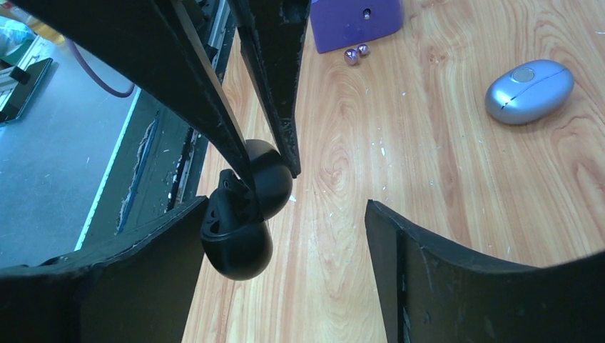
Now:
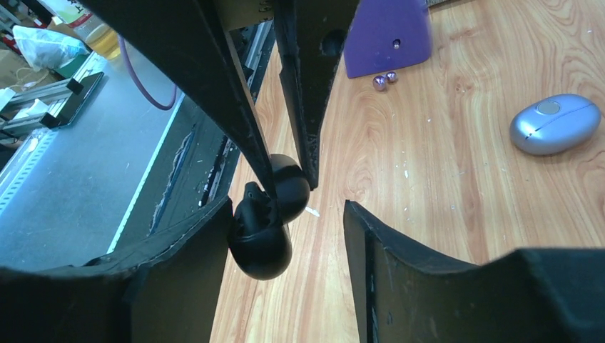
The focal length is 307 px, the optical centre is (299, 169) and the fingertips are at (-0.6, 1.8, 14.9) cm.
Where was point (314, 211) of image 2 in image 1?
[291, 196]
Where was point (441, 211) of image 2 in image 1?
[420, 188]
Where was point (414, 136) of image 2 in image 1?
[389, 112]
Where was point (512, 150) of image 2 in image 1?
[488, 120]
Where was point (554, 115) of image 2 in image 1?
[529, 82]
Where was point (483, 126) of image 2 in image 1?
[458, 97]
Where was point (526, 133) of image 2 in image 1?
[501, 103]
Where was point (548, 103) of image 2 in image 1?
[523, 71]
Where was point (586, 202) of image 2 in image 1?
[560, 169]
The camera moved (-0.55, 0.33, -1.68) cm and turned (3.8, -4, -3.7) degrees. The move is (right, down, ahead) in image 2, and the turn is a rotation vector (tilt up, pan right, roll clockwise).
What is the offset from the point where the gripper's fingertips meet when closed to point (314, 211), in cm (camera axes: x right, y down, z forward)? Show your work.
Same point in image 1: (291, 196)
Lens distortion: small
With the camera's turn undone = (291, 196) rotated by (-3.8, 4, 3.7) degrees = (310, 217)
Parallax in y = 217 - 211 = 6 px, too small to triangulate
Depth ≈ 32.3 cm
Right of the camera = (x - centre x) × depth / focal length = (314 - 299) × 32.3 / 307 = 1.6 cm
Down from the camera = (y - centre y) × depth / focal length = (211 - 169) × 32.3 / 307 = 4.4 cm
Offset = (right, down, depth) - fingertips = (1.6, 4.4, 32.3) - (-0.6, 1.8, 14.9) = (2.2, 2.6, 17.4) cm
Would closing now pinch that exact spot? no
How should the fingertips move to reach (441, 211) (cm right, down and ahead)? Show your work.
Same point in image 1: (420, 188)
Lens distortion: small
With the camera's turn undone = (420, 188) rotated by (-3.8, 4, 3.7) degrees = (444, 218)
Parallax in y = 218 - 211 = 7 px, too small to triangulate
Depth ≈ 27.4 cm
Right of the camera = (x - centre x) × depth / focal length = (441 - 299) × 27.4 / 307 = 12.7 cm
Down from the camera = (y - centre y) × depth / focal length = (211 - 169) × 27.4 / 307 = 3.7 cm
Offset = (right, down, depth) - fingertips = (12.7, 3.7, 27.4) - (-0.6, 1.8, 14.9) = (13.3, 1.9, 12.5) cm
Would closing now pinch that exact spot? no
